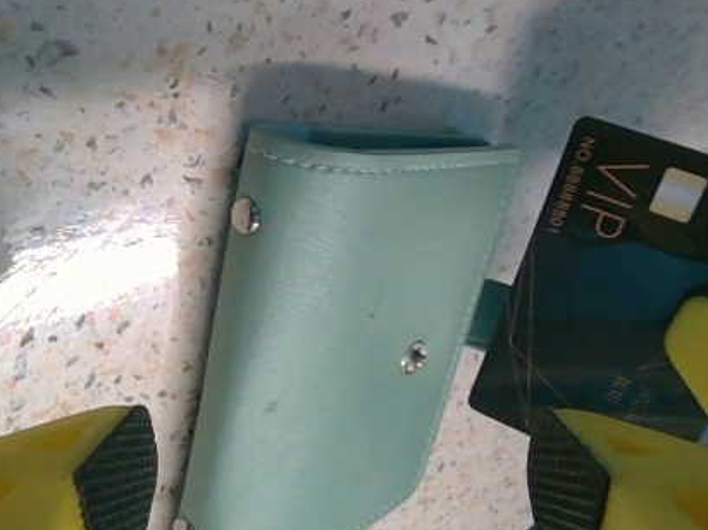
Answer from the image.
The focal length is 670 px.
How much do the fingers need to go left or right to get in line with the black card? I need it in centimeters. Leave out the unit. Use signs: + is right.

+7.0

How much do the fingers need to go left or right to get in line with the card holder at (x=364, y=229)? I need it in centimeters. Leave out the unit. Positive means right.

+0.4

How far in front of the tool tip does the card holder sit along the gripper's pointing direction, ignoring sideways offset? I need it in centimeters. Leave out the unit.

4.6

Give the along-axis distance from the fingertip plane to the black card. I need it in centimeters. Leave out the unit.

6.6

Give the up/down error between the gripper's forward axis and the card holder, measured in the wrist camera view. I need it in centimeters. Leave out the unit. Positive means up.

+0.8

